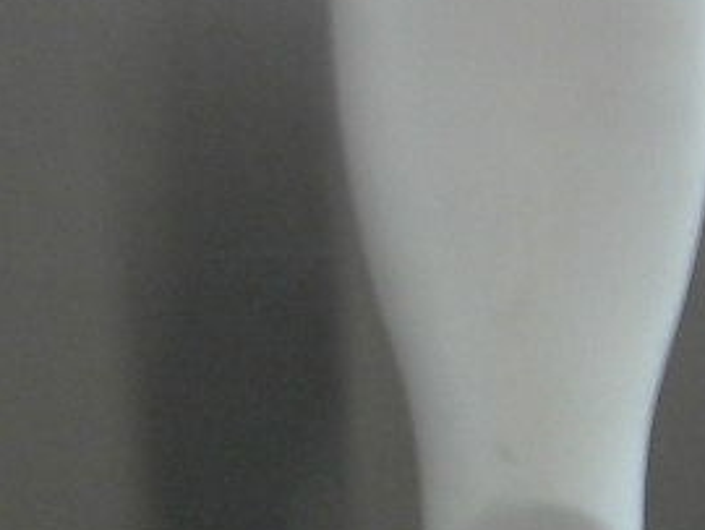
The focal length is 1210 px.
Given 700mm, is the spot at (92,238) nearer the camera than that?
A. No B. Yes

B

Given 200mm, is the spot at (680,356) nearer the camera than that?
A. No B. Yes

A

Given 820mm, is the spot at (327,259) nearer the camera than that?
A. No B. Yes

B

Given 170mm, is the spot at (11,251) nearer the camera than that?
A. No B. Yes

A

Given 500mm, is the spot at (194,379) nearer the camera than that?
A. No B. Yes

B

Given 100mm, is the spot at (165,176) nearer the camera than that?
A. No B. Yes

A

